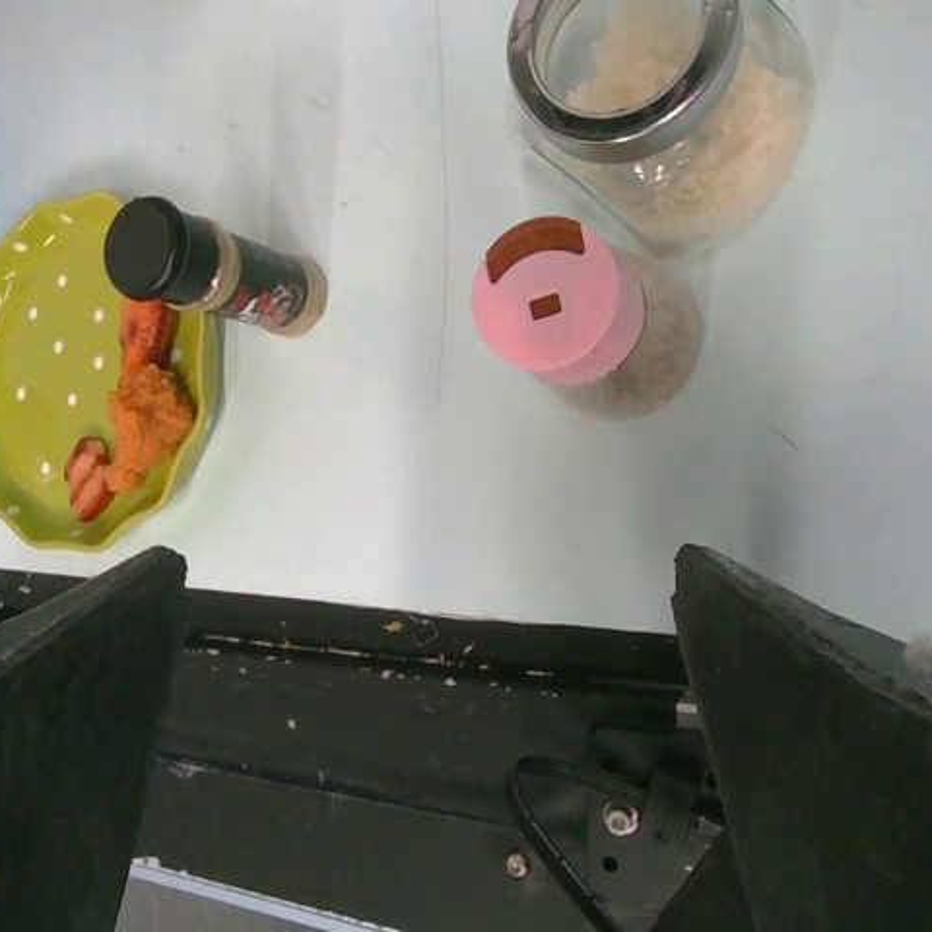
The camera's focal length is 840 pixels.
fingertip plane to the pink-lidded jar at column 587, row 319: 11 cm
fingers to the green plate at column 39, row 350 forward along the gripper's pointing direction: 28 cm
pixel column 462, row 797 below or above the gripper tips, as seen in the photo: below
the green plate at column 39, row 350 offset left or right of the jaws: left by 23 cm
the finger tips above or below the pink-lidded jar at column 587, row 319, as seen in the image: below
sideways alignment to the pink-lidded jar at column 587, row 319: right by 5 cm
